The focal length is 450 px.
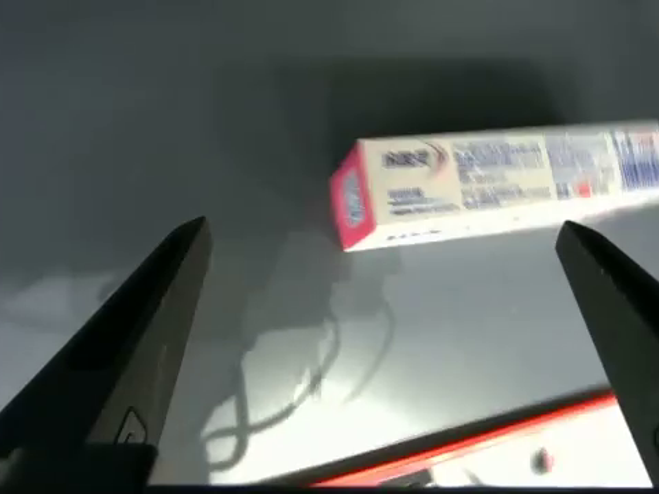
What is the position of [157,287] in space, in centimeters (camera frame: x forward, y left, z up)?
(9.7, 3.6, -0.9)

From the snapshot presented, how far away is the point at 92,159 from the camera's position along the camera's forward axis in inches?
9.56

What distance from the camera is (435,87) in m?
0.30

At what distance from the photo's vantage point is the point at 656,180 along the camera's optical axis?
250mm

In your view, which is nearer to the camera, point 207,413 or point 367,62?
point 207,413

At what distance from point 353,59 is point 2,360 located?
0.826 feet

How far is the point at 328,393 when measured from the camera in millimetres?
243

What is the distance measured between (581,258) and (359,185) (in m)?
0.12

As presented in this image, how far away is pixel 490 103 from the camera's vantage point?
30.6 centimetres

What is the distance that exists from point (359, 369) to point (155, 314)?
176 millimetres

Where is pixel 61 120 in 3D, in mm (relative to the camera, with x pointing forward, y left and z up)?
(244, 140, 66)

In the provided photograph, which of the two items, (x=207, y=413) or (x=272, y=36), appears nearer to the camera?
(x=207, y=413)

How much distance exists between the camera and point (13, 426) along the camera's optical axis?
0.07 metres

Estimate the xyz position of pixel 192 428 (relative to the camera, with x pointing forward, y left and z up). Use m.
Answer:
(0.225, 0.067, -0.090)

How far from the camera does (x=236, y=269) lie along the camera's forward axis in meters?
0.25

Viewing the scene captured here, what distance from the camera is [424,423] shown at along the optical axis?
251 mm

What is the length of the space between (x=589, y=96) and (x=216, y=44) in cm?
26.9

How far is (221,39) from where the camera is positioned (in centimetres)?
27.2

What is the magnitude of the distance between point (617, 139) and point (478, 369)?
0.509 ft

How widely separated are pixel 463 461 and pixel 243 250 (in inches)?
6.89
